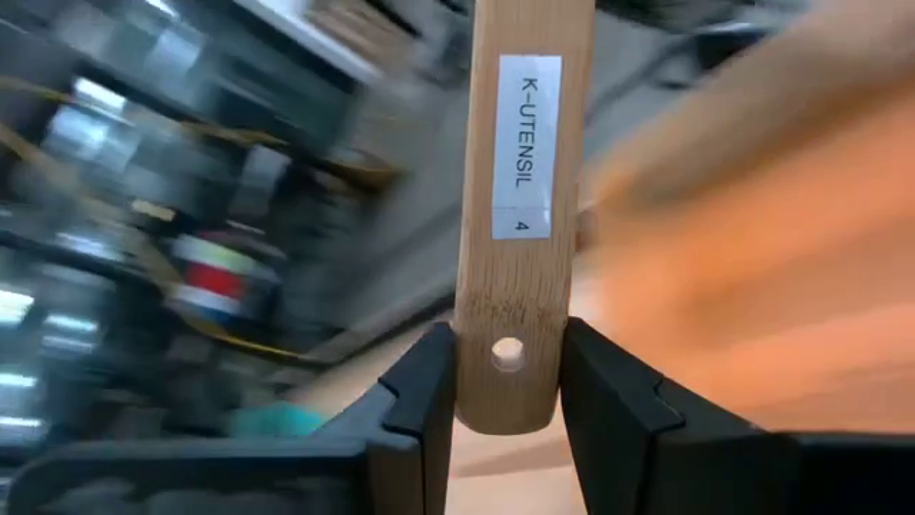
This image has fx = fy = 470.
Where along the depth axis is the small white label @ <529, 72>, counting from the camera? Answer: about 89 mm
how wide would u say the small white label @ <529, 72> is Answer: about 12 mm
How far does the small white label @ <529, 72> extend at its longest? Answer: about 35 mm
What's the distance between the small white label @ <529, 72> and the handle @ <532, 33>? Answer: about 7 mm
